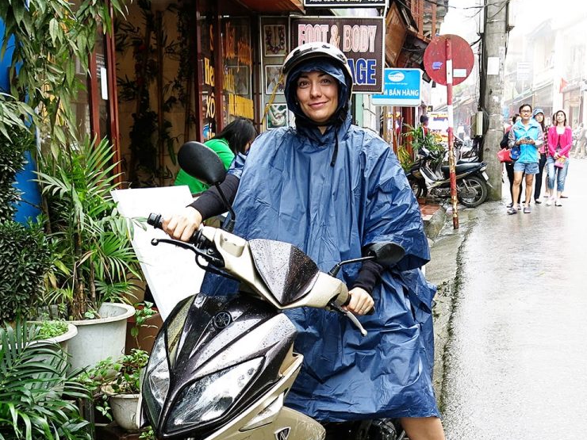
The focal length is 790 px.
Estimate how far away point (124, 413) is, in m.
3.605
